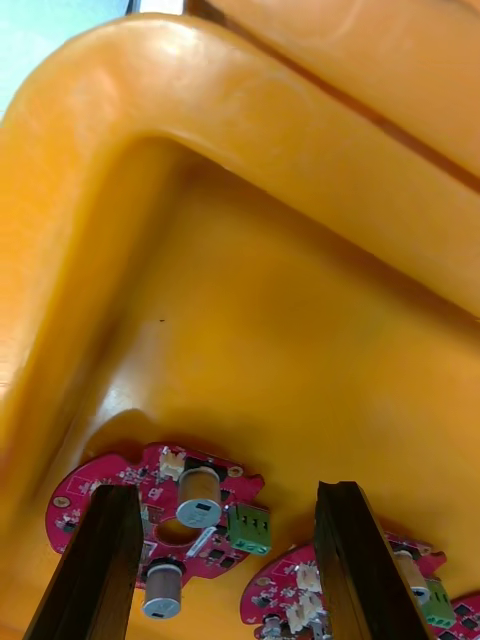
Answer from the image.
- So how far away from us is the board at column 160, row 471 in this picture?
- 14.0 centimetres
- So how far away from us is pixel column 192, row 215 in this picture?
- 12.3 centimetres
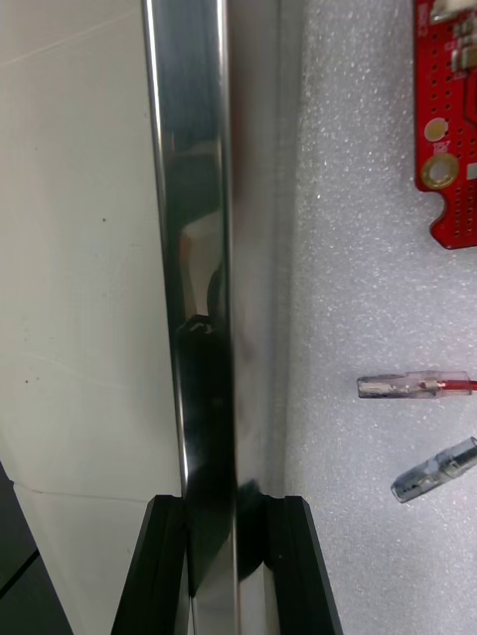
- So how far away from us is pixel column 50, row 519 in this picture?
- 13.5 centimetres
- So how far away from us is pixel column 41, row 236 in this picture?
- 9.4 centimetres
